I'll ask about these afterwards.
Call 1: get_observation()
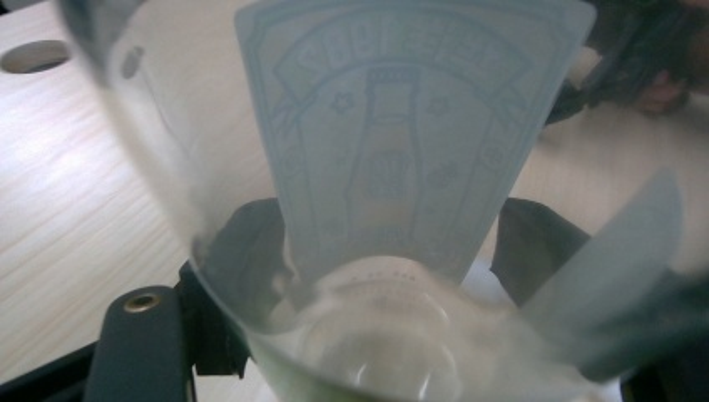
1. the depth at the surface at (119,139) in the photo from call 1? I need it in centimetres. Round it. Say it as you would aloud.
Twenty-one centimetres.
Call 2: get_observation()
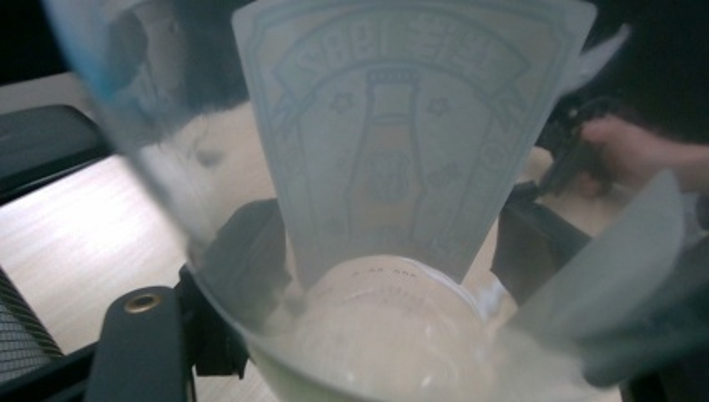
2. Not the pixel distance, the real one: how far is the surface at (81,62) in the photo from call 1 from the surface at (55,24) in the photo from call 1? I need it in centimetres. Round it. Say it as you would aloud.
Seven centimetres.
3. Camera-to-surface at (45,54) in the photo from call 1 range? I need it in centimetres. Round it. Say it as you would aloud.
Twenty-seven centimetres.
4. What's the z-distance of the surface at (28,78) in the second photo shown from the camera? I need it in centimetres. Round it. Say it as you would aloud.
Seventy-one centimetres.
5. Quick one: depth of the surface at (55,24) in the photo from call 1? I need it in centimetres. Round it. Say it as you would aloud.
Thirty centimetres.
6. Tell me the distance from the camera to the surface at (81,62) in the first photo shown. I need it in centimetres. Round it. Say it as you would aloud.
Twenty-seven centimetres.
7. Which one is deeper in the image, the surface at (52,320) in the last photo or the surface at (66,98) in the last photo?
The surface at (66,98) in the last photo.
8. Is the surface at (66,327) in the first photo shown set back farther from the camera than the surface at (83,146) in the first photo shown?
No.
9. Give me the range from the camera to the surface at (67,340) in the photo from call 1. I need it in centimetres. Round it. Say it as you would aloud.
Fourteen centimetres.
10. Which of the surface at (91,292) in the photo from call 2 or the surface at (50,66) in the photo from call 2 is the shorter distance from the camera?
The surface at (91,292) in the photo from call 2.
